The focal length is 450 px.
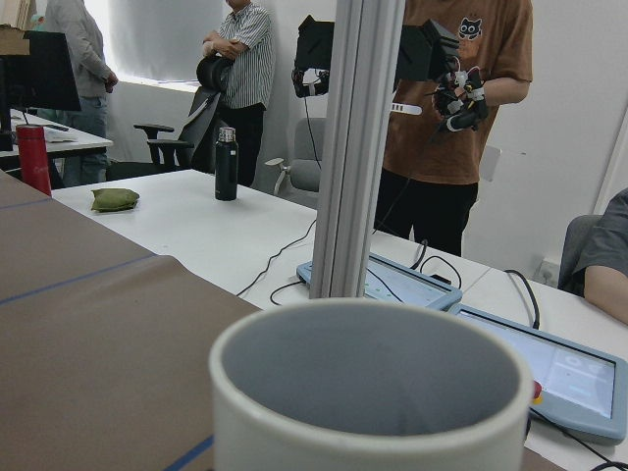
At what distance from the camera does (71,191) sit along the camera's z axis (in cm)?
139.8

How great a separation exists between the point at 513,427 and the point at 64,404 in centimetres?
49.5

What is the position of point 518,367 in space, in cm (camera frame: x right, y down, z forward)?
(5.4, 3.6, 12.1)

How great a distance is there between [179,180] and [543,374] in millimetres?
1336

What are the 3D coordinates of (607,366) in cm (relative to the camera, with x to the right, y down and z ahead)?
(48.0, 21.7, 74.1)

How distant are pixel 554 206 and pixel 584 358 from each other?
1.600 m

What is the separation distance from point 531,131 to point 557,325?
1.491 meters

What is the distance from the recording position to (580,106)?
78.56 inches

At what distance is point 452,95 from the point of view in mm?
1292

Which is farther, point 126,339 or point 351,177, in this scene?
point 126,339

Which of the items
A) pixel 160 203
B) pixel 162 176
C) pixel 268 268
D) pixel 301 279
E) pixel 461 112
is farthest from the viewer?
pixel 162 176

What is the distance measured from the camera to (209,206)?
141.2 centimetres

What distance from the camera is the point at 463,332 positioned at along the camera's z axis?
0.463 ft

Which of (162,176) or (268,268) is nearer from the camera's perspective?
(268,268)

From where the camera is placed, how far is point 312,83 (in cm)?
125.8

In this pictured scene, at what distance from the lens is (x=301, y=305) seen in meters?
0.156

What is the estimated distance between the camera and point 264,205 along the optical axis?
1471 mm

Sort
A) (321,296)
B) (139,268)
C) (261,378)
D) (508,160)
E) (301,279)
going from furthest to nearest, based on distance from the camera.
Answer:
(508,160)
(301,279)
(139,268)
(321,296)
(261,378)

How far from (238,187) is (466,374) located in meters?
1.537

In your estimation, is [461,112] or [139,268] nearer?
[139,268]

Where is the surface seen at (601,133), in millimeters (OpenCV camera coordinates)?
(1248, -437, 1975)

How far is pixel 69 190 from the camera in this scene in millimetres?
1408

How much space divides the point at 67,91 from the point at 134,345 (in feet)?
5.642
